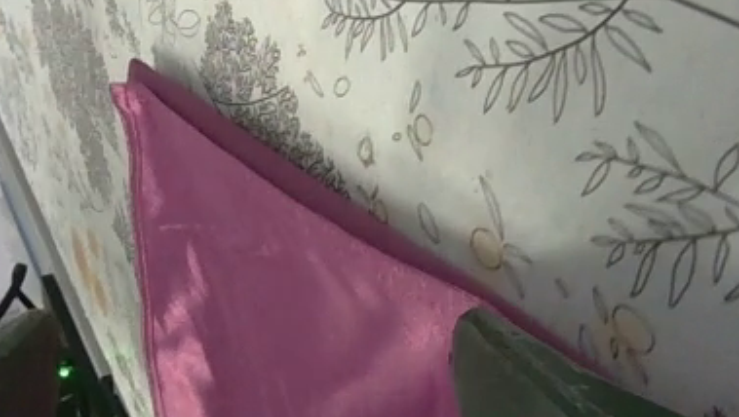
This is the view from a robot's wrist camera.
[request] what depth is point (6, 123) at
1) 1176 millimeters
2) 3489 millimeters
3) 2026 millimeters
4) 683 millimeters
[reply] 4
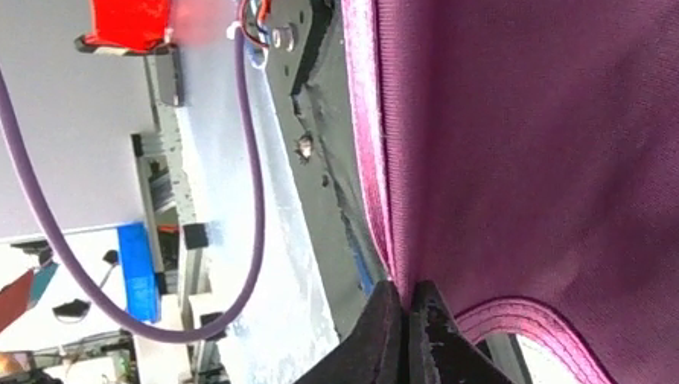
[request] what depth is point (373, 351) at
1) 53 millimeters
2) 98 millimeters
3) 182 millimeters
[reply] 2
